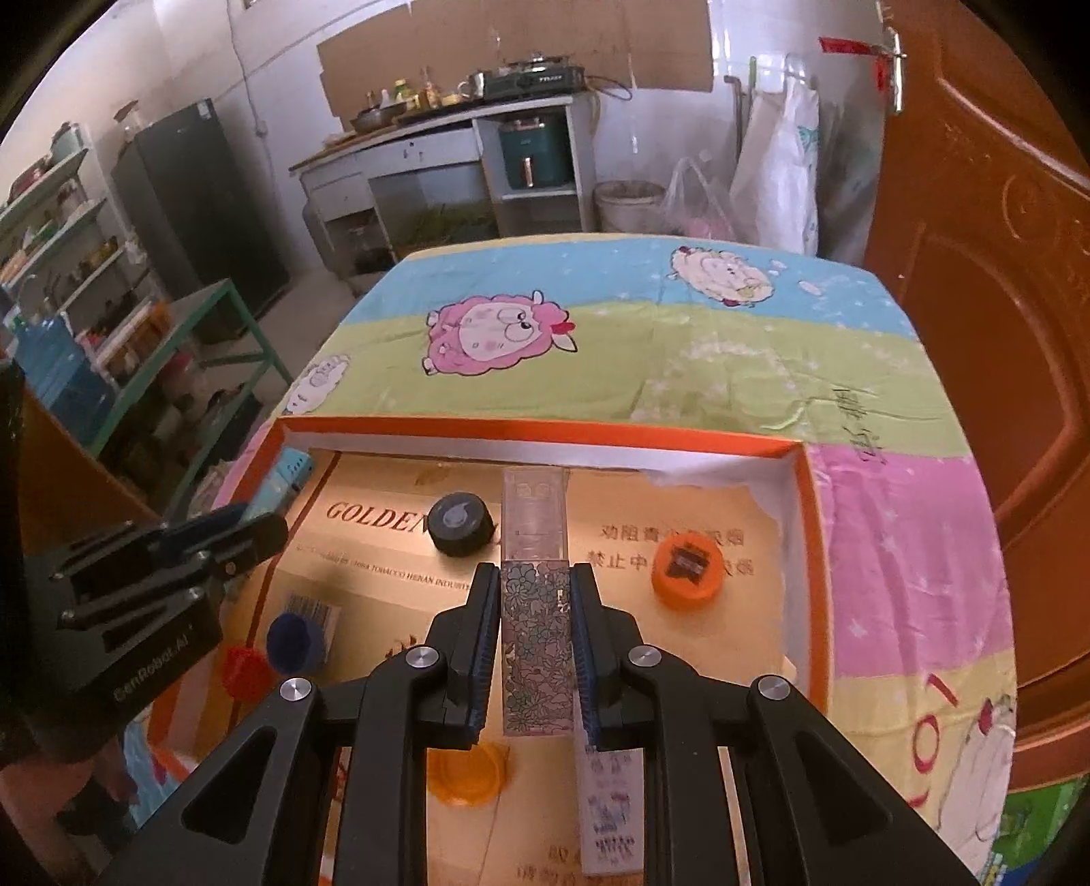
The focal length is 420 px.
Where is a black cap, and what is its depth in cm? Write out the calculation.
Pixel: (460, 523)
Opposite edges: (431, 539), (487, 508)
Span in the image = √((487 − 431)² + (539 − 508)²) = 64 px
Actual span ≈ 2.9 cm
Distance = focal length × actual span / span in the image = 420 × 2.9 / 64 = 19.0 cm
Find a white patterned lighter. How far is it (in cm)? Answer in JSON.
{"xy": [610, 812], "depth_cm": 10.7}
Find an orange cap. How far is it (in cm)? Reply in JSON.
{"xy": [687, 570], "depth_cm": 15.4}
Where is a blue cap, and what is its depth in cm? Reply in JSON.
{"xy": [295, 639], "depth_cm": 16.0}
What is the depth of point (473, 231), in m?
1.49
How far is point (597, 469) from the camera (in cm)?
20.6
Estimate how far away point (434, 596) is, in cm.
17.7
